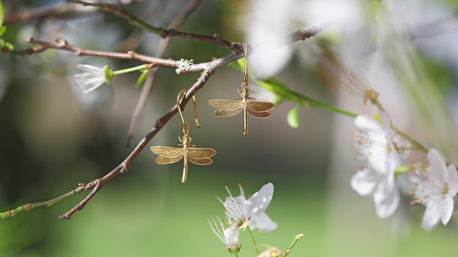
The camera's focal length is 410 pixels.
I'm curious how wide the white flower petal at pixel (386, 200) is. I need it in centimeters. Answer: 0.9
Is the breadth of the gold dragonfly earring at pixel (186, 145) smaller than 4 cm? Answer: yes
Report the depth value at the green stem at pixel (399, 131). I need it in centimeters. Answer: 15.5
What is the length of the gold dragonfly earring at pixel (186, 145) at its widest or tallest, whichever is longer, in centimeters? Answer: 3.0
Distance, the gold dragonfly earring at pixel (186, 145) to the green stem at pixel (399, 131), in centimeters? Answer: 8.2
